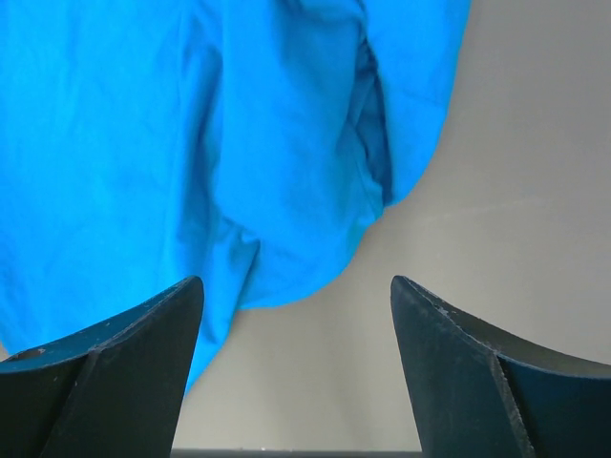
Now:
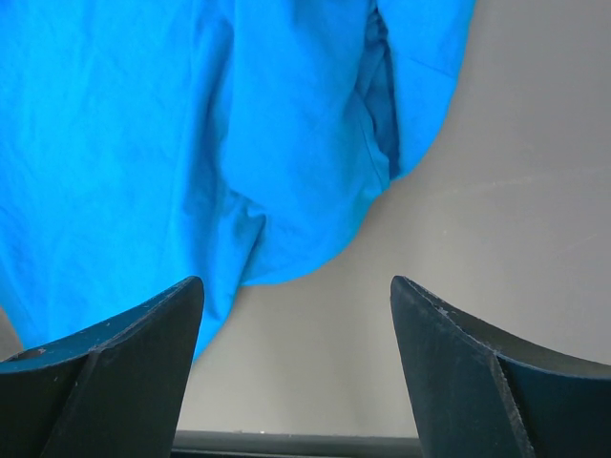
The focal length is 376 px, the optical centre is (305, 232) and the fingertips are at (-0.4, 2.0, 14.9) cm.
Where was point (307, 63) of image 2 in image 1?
[298, 95]
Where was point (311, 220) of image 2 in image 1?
[306, 246]
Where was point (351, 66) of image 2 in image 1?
[342, 98]
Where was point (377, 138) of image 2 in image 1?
[369, 166]
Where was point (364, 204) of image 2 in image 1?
[358, 232]
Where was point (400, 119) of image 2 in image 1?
[392, 147]
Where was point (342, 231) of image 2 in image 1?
[337, 256]
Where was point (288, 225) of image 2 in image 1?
[283, 250]
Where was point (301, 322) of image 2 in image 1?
[298, 343]
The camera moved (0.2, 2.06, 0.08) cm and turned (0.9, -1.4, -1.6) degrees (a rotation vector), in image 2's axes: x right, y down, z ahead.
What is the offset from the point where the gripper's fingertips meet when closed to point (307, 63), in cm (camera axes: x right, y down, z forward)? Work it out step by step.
Same point in image 1: (298, 95)
Lens distortion: small
Corrected for the turn = (298, 95) rotated by (-0.9, 1.4, 1.6) degrees = (311, 102)
Shift in y = 102 − 63 = 39 px
Pixels from centre = 102 − 232 = -130 px
Depth = (focal length × move down − pixels from centre × move ahead) ÷ shift = (376 × 2.06 − (-130) × 0.08) ÷ 39 = (774.56 − (-10.4)) ÷ 39 = 784.96 ÷ 39 = 20.1 cm
Right of the camera = (x − centre x) × depth ÷ focal length = (307 − 305) × 20.1 ÷ 376 = 0.1 cm
Down from the camera = (y − centre y) × depth ÷ focal length = (63 − 232) × 20.1 ÷ 376 = -9.0 cm
Offset = (right, down, depth) − fingertips = (0.1, -9.0, 20.1) − (-0.4, 2.0, 14.9) = (0.5, -11.0, 5.2) cm
Would the fingertips close on that exact spot? no
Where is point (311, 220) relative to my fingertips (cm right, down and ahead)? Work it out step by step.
Same point in image 1: (306, 246)
Lens distortion: small
Corrected for the turn = (306, 246) rotated by (-0.9, 1.4, 1.6) degrees = (315, 252)
Shift in y = 252 − 220 = 32 px
Pixels from centre = 252 − 232 = 20 px
Depth = (focal length × move down − pixels from centre × move ahead) ÷ shift = (376 × 2.06 − 20 × 0.08) ÷ 32 = (774.56 − 1.6) ÷ 32 = 772.96 ÷ 32 = 24.2 cm
Right of the camera = (x − centre x) × depth ÷ focal length = (311 − 305) × 24.2 ÷ 376 = 0.4 cm
Down from the camera = (y − centre y) × depth ÷ focal length = (220 − 232) × 24.2 ÷ 376 = -0.8 cm
Offset = (right, down, depth) − fingertips = (0.4, -0.8, 24.2) − (-0.4, 2.0, 14.9) = (0.8, -2.8, 9.3) cm
Would the fingertips close on that exact spot? no
